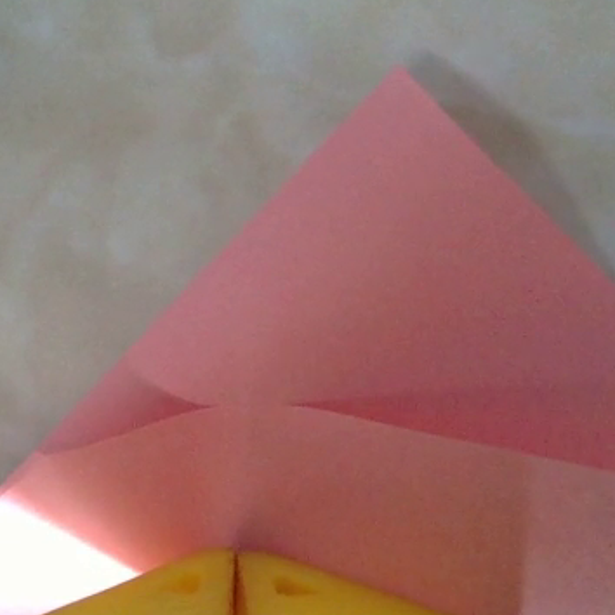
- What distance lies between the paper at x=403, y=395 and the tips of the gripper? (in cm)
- 3.6 cm from the fingertips.
